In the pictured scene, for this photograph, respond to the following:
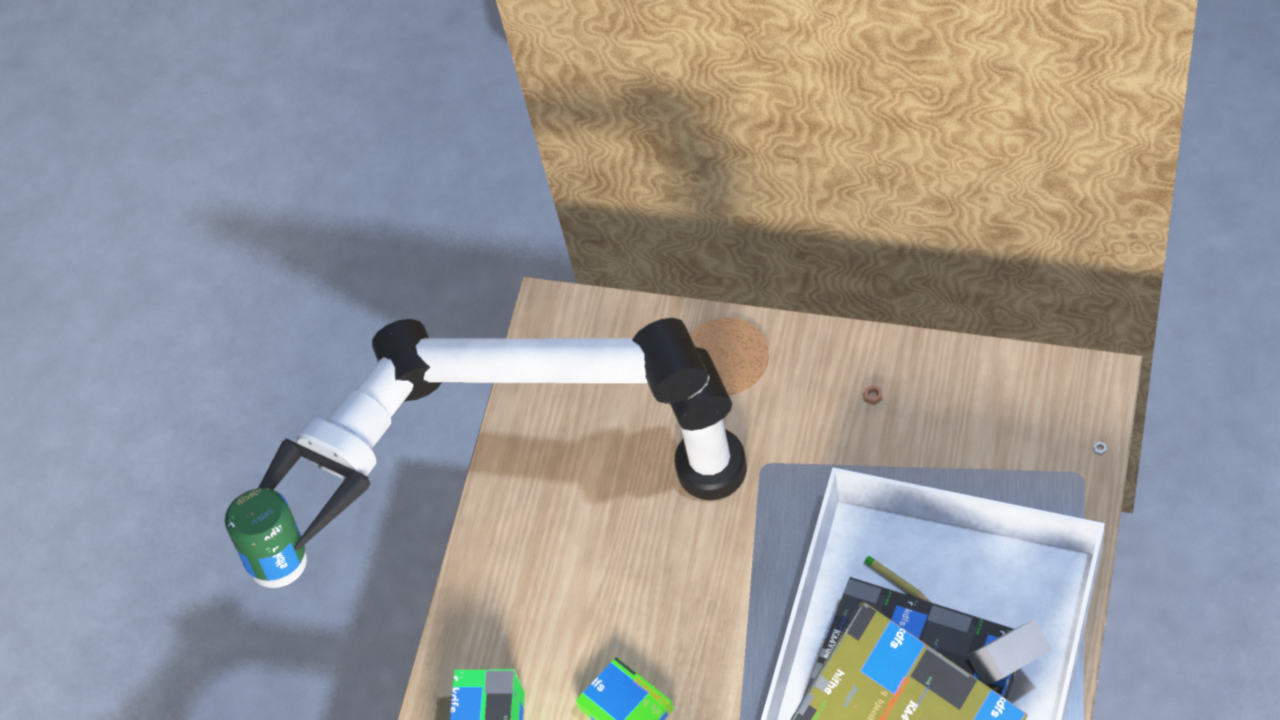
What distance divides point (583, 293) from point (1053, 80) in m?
0.633

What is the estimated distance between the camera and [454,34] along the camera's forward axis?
400.1 centimetres

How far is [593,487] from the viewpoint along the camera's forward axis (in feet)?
8.921

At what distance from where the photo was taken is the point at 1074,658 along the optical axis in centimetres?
246.5

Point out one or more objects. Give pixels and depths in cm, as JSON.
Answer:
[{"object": "coaster", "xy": [734, 351], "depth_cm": 277.9}, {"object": "nut", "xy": [874, 399], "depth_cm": 271.8}]

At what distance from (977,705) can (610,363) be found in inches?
20.36

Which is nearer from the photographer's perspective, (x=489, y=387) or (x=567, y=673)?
(x=567, y=673)

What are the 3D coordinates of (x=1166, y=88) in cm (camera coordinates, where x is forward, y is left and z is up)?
(252.3, -56.1, 28.9)

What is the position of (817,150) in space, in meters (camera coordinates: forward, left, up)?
(2.773, -0.208, 0.246)

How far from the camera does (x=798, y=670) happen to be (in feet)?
8.445

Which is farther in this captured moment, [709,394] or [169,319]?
[169,319]

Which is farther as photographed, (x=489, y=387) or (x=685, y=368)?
(x=489, y=387)

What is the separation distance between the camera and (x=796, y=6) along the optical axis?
8.333ft

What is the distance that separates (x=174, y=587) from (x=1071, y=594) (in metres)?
1.523

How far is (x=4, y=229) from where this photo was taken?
3.918 meters

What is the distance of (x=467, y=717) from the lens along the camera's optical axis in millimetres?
2522

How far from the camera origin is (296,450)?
2517mm

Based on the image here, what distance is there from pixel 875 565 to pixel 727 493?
0.625 ft
